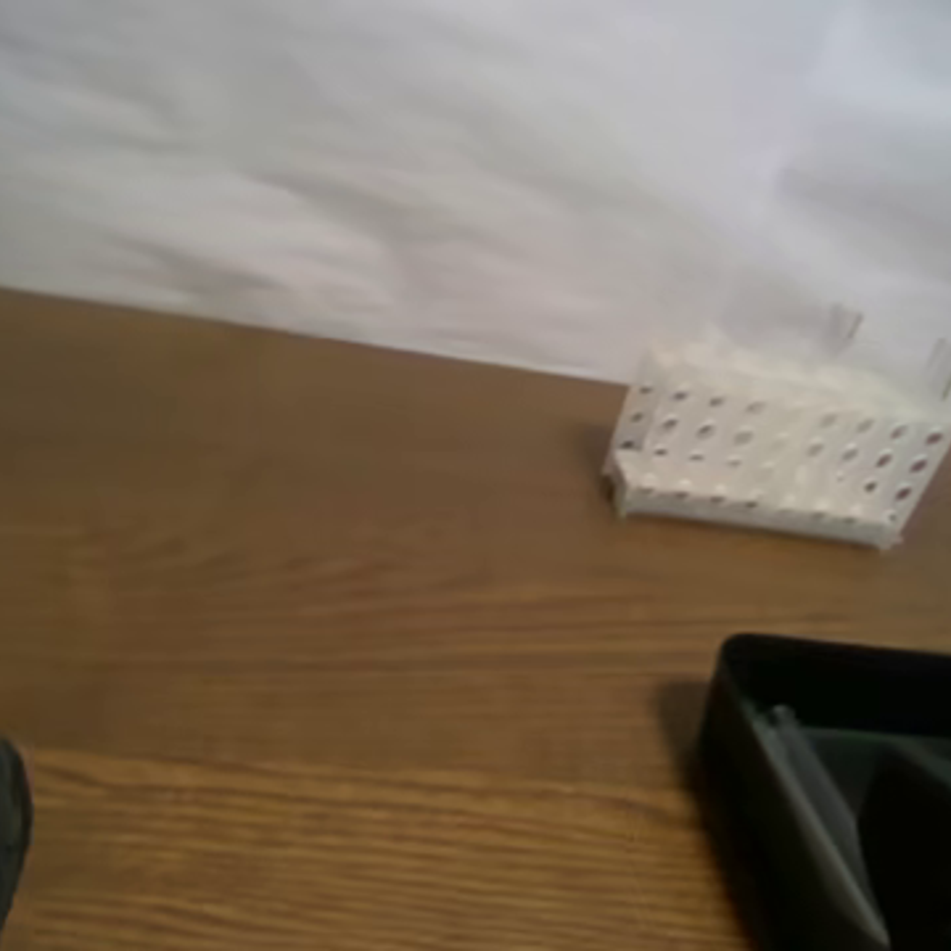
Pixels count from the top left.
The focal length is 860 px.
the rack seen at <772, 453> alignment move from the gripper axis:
right 6.9 inches, down 5.0 inches
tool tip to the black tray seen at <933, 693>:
13.6 inches
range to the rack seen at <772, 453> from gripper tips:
17.0 inches
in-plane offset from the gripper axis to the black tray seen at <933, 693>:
right 8.1 inches, down 6.7 inches
